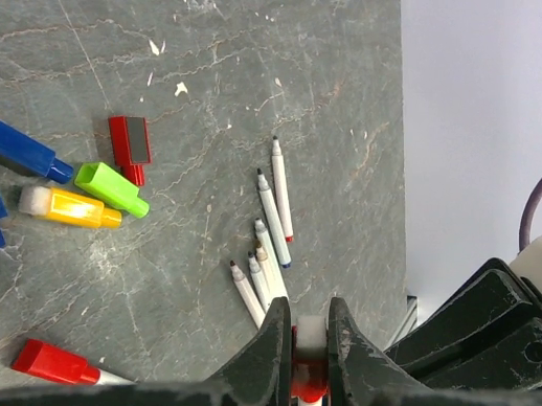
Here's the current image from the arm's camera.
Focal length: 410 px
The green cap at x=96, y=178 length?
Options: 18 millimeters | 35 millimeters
35 millimeters

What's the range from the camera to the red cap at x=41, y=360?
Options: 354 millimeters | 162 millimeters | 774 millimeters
162 millimeters

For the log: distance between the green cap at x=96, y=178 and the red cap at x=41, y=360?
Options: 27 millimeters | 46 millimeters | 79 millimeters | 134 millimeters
79 millimeters

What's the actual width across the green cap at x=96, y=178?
14 millimeters

